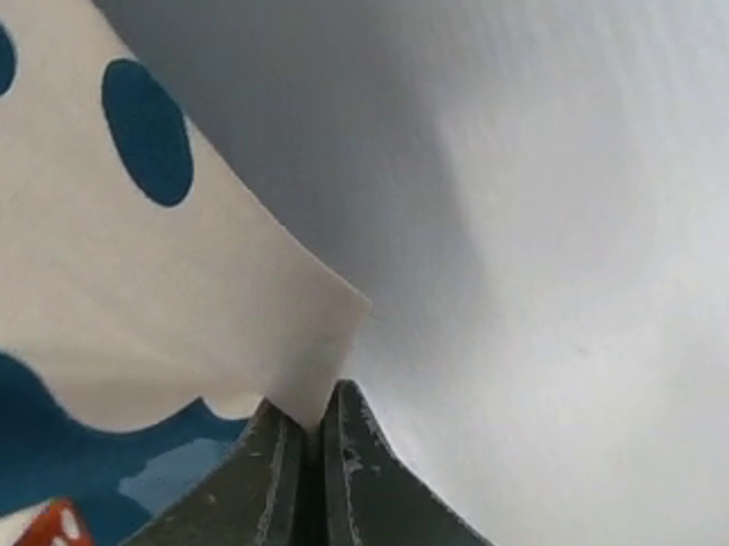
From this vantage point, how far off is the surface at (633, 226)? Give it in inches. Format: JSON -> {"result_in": 7.3}
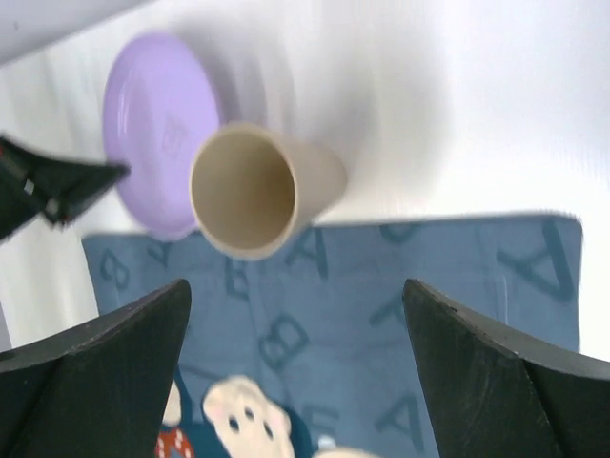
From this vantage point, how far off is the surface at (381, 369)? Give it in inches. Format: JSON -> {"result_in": 14.4}
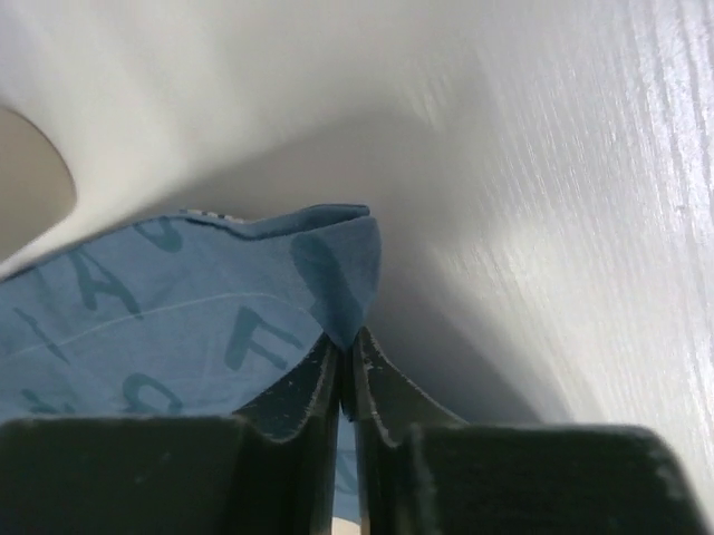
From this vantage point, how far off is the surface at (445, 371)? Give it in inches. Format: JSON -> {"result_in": 7.8}
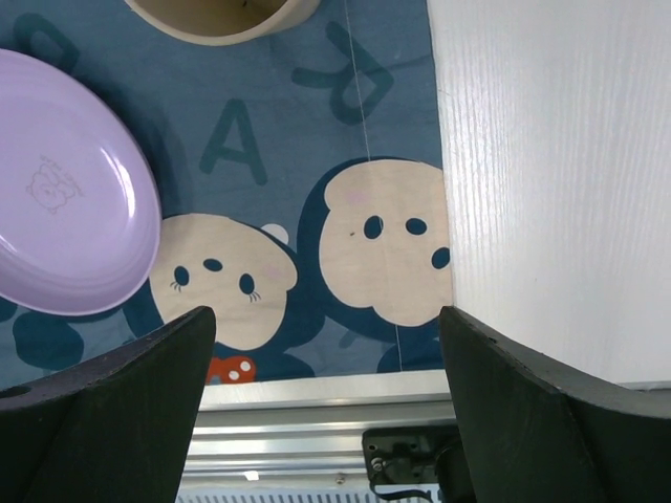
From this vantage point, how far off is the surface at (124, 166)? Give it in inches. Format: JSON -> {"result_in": 11.8}
